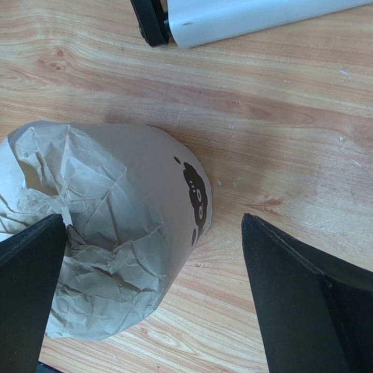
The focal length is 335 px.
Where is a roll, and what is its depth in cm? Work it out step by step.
Pixel: (97, 202)
Opposite edges: (23, 126), (163, 297)
Size in the image = √((163 - 23)² + (297 - 126)²) = 221 px
Actual size ≈ 9.8 cm
Depth = focal length × actual size / size in the image = 335 × 9.8 / 221 = 14.9 cm
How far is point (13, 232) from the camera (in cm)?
15.0
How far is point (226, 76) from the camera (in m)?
0.23
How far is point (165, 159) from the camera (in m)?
0.18
